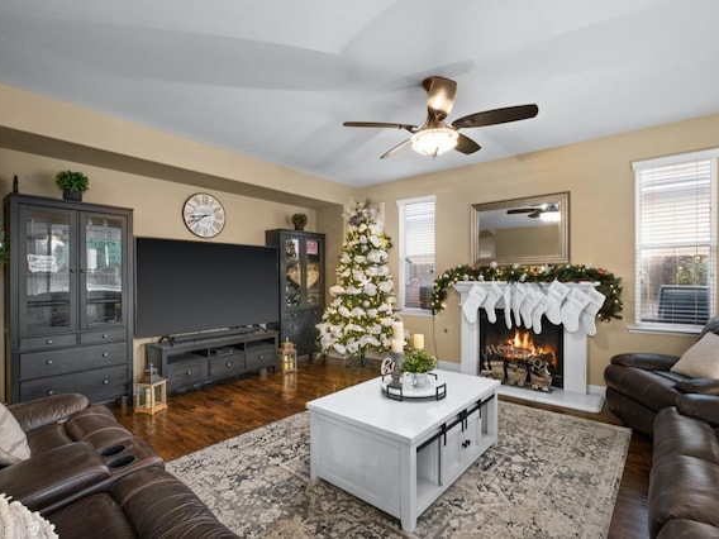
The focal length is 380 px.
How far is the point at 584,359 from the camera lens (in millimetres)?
4103

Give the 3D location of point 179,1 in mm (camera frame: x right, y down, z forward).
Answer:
(-974, -1446, 2025)

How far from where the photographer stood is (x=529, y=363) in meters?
4.40

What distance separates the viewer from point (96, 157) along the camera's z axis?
3627mm

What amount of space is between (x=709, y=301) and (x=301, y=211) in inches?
202

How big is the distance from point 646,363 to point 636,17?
2716 mm

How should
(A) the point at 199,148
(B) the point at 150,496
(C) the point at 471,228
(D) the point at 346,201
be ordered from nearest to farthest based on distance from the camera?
1. (B) the point at 150,496
2. (A) the point at 199,148
3. (C) the point at 471,228
4. (D) the point at 346,201

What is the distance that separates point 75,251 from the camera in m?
3.52

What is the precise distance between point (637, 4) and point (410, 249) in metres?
3.86

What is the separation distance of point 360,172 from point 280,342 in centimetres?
266

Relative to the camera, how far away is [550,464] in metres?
2.63

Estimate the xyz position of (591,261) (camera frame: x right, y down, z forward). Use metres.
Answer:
(2.53, -0.09, 4.13)

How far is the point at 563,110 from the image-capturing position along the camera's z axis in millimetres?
3379

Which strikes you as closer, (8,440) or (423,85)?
(8,440)

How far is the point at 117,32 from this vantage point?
7.42 feet

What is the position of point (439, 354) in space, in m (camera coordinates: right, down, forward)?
(1.12, 1.19, 5.26)

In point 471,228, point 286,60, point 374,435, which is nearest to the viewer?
point 374,435

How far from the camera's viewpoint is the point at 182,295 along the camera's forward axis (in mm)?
4405

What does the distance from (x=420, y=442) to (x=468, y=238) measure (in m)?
3.43

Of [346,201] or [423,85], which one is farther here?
[346,201]

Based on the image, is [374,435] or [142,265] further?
[142,265]

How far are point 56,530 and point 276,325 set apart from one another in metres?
4.10

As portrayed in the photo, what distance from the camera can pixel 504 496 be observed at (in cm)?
227
